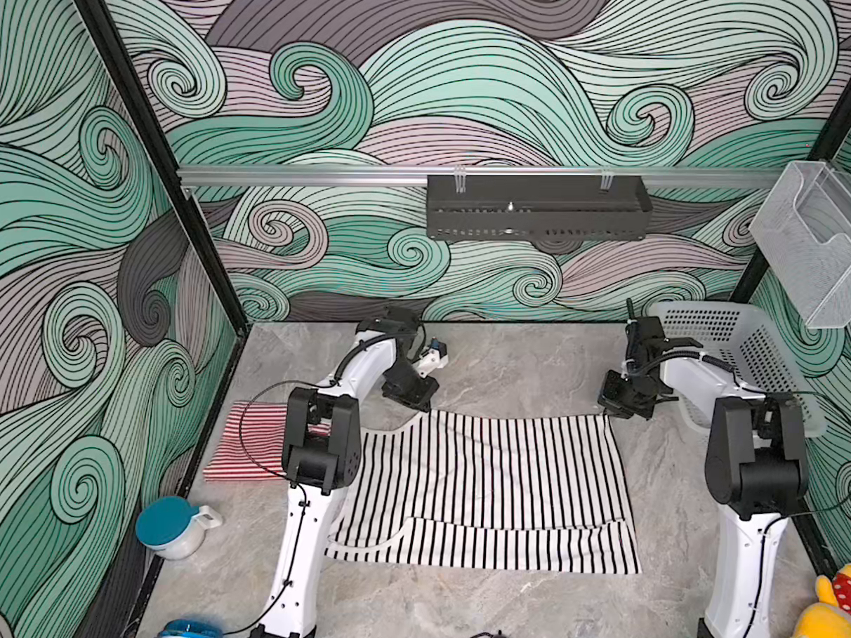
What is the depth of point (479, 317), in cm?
127.7
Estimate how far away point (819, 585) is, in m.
0.788
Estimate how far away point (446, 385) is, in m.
1.117
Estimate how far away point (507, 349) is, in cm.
119.0
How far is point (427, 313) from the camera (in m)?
1.252
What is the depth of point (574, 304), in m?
1.242
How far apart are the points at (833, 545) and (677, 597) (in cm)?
33.9
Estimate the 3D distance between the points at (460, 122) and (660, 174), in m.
0.391
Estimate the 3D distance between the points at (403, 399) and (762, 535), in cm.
61.7
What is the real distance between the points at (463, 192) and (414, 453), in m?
0.509
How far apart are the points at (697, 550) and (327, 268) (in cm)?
94.0
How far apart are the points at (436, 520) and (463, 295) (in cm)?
52.8
